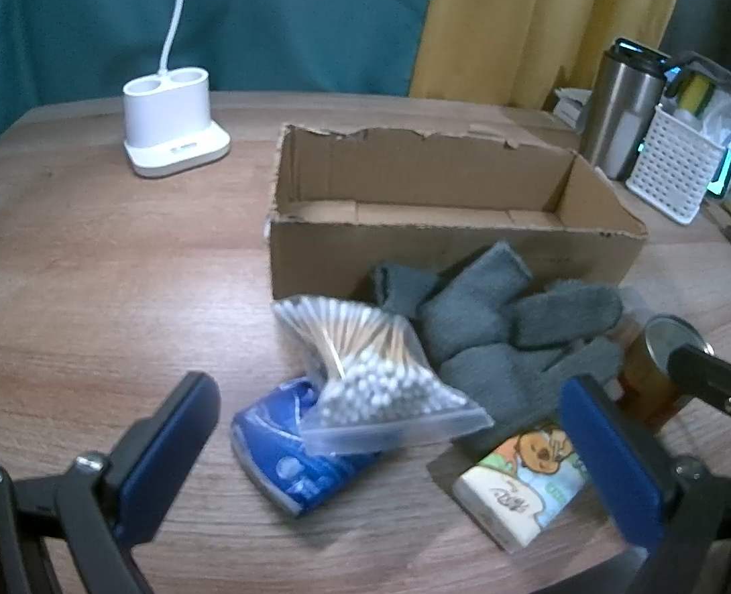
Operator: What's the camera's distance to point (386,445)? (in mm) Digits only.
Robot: 167
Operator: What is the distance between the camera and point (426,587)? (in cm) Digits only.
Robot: 14.9
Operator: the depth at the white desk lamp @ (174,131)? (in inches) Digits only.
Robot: 14.0
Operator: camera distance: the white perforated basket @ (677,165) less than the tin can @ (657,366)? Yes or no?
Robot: no
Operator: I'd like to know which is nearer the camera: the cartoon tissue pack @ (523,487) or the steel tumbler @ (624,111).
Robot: cartoon tissue pack
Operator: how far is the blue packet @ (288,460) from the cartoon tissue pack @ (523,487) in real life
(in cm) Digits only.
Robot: 10.5
